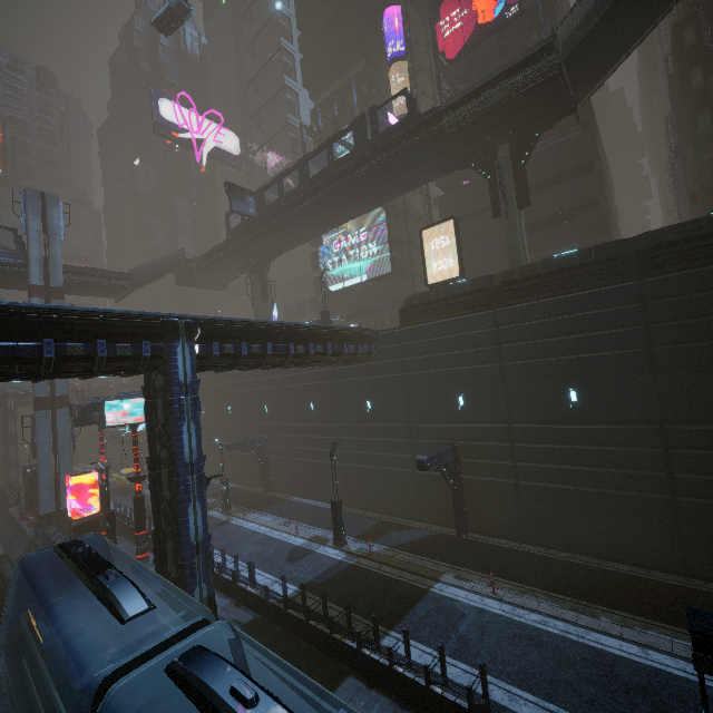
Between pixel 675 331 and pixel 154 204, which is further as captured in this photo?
pixel 154 204

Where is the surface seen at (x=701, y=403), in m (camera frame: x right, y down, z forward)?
(13.32, 1.83, 13.77)

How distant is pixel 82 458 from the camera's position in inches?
2493

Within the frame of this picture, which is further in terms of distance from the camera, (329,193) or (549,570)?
(329,193)

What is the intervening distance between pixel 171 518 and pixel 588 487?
1782 centimetres

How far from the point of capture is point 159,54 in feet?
232

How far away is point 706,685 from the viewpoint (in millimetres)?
9508

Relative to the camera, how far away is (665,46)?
40.7m

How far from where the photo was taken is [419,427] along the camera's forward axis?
21.6 metres

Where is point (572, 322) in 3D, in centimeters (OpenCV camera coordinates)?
(987, -156, 1633)

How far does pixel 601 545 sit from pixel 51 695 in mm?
19254

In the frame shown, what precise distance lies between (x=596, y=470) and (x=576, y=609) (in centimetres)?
572

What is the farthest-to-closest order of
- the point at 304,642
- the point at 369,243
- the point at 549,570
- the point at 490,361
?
the point at 369,243
the point at 490,361
the point at 549,570
the point at 304,642

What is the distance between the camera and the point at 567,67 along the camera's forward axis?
58.4 feet

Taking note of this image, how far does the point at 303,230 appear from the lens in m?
32.8

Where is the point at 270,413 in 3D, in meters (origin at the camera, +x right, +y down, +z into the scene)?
(-7.65, 5.08, 31.58)

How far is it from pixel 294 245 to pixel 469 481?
27.7 metres

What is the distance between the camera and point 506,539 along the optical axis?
60.7 feet

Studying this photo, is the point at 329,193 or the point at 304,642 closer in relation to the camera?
the point at 304,642

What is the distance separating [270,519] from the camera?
24.8 meters

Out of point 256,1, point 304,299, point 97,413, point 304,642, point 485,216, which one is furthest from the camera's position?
point 256,1

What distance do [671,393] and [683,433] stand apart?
1584mm

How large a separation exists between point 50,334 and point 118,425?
9789mm
